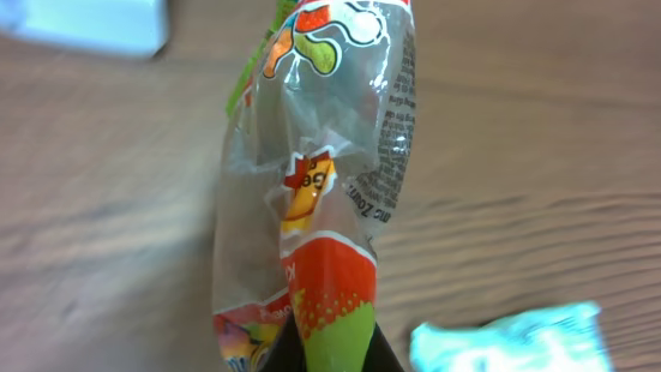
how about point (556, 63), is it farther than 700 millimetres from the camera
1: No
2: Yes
1: No
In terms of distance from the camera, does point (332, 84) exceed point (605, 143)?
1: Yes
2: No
2: No
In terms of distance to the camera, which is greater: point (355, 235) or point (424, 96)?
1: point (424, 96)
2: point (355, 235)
1: point (424, 96)
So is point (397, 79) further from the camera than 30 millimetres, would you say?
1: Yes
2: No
1: Yes
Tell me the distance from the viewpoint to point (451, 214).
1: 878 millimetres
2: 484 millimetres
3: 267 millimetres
3: 267 millimetres
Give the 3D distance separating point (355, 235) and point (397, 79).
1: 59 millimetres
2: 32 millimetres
2: 32 millimetres
